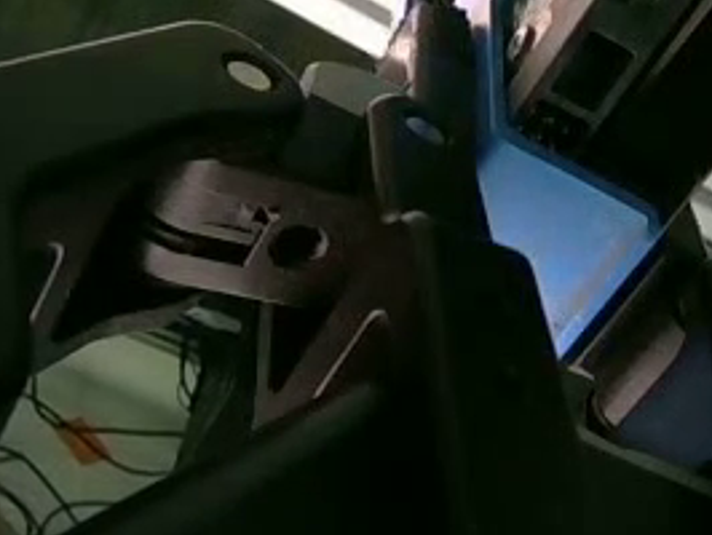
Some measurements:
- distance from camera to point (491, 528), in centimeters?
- roughly 7.1cm
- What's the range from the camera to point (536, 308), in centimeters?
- roughly 9.2cm
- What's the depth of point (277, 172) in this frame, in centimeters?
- roughly 10.8cm
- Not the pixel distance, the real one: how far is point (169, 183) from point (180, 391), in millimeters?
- roughly 1418mm
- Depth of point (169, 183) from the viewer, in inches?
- roughly 4.1in
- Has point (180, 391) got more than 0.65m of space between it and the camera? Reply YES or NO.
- YES
